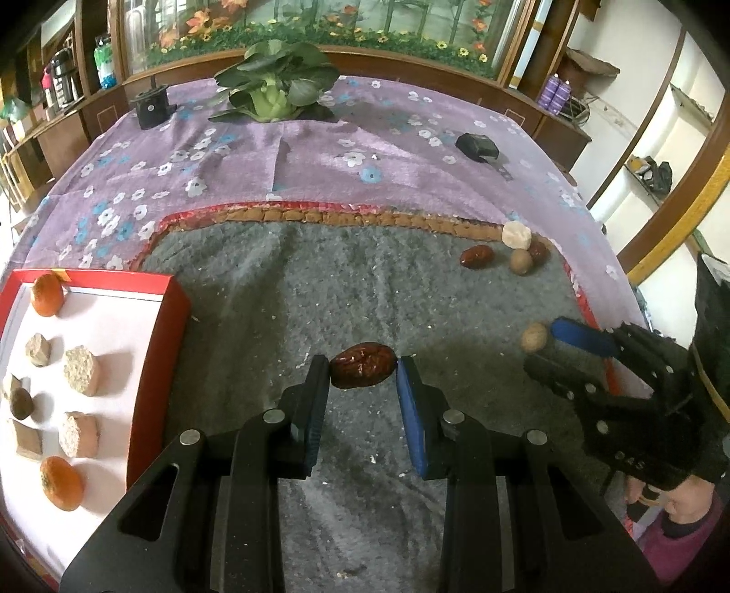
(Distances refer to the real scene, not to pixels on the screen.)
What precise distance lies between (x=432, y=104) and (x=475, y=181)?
0.27 m

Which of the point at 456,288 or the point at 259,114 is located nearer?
the point at 456,288

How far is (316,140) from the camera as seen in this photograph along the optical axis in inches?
11.14

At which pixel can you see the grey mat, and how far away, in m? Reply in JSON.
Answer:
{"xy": [320, 283], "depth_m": 0.182}

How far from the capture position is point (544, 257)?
0.745 feet

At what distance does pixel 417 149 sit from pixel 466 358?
0.27 meters

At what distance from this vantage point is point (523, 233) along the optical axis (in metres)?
0.21

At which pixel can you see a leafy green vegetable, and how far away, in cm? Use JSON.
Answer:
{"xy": [274, 87], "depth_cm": 25.7}

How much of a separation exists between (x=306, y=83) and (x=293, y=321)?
273 millimetres

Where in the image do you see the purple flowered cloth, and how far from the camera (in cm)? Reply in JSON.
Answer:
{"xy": [320, 155], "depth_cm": 26.6}

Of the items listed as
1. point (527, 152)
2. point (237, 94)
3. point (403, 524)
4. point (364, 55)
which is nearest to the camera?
point (403, 524)

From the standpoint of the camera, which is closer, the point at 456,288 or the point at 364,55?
the point at 456,288

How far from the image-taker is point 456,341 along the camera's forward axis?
177mm

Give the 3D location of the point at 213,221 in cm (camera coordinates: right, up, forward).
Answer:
(-11.4, 5.9, 19.0)

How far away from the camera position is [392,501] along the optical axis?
11.9 cm

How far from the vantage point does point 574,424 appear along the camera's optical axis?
152 mm

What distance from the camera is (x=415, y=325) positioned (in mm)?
178

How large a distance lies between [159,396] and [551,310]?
0.29m

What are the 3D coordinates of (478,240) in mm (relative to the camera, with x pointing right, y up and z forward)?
(102, 50, 227)

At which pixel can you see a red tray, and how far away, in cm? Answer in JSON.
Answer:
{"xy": [179, 301], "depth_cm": 14.0}

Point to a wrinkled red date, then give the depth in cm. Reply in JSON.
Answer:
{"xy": [363, 372], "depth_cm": 11.7}

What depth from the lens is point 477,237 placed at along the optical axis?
0.746 feet
